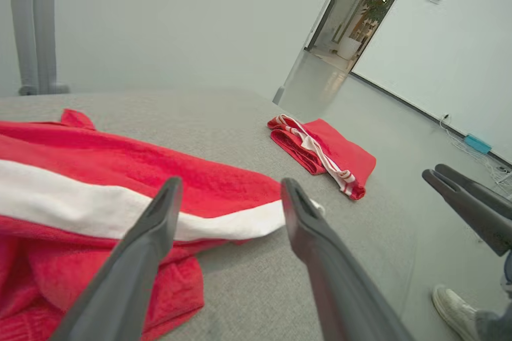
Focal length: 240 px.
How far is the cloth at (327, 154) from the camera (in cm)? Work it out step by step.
Actual size ~ 18.5 cm
Edges: (275, 117), (365, 181)
Apparent size = sqrt((365 - 275)**2 + (181 - 117)**2) = 110 px
Depth = focal length * actual size / apparent size = 240 * 18.5 / 110 = 40.4 cm
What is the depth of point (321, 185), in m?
0.367
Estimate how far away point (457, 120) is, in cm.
254.5
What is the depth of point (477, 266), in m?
1.031
